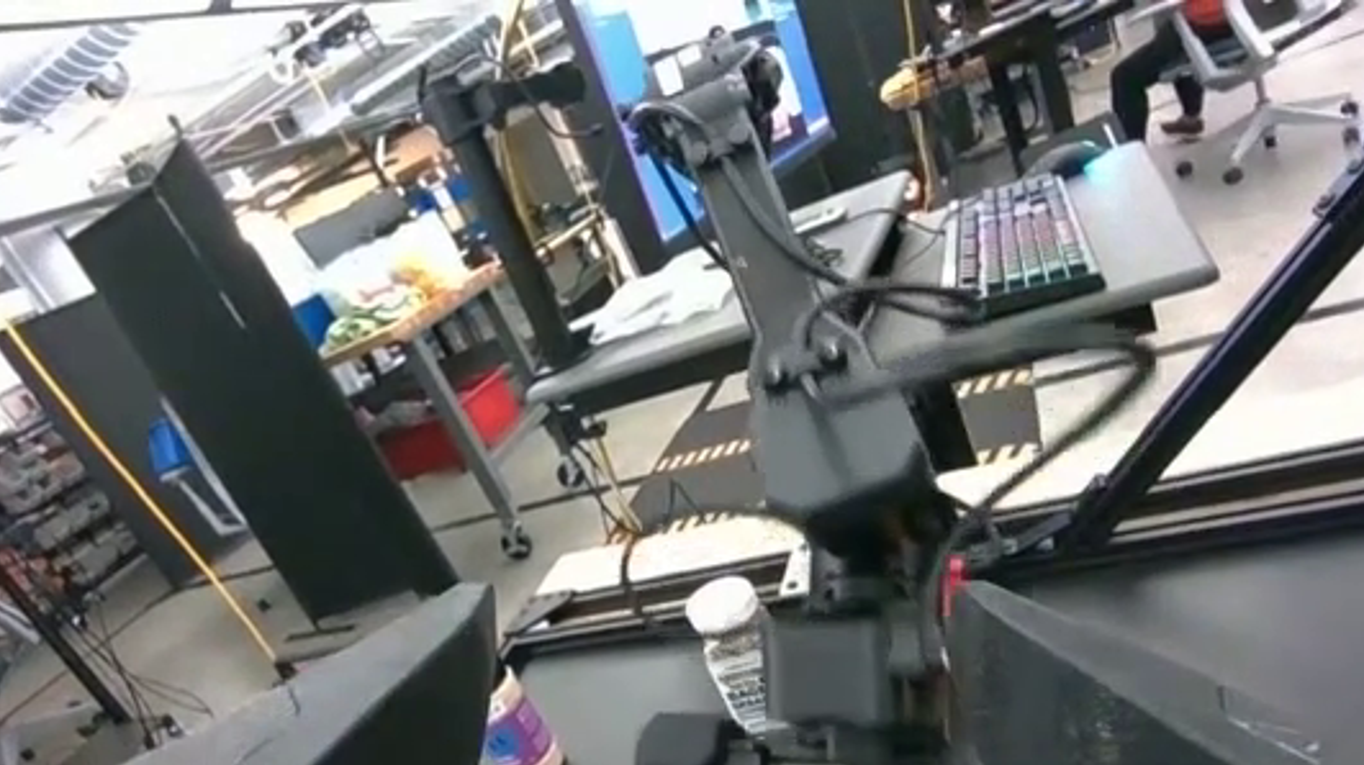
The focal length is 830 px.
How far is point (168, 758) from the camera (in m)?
0.062
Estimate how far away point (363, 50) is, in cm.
509.9
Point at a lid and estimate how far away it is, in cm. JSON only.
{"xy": [725, 601], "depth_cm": 53.9}
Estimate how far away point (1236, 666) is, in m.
0.454
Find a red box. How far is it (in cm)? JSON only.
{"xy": [417, 447], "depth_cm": 336.7}
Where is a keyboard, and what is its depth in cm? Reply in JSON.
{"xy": [1021, 260], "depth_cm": 90.5}
